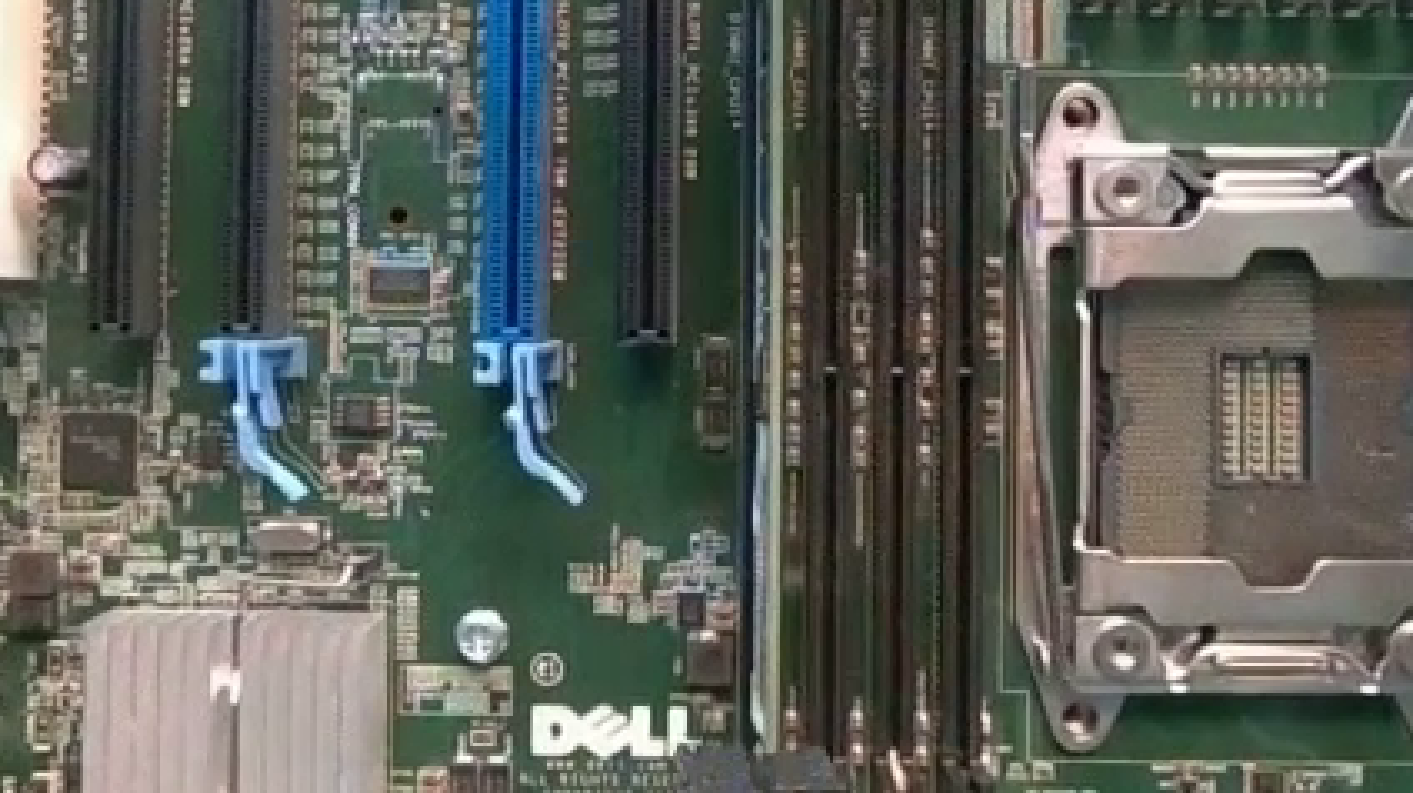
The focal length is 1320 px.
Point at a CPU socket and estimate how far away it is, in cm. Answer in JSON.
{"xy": [1258, 491], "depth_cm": 20.3}
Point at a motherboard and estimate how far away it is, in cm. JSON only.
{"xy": [761, 134], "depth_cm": 19.1}
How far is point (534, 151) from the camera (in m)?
0.199
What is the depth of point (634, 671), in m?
0.206
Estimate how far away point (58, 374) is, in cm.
20.8
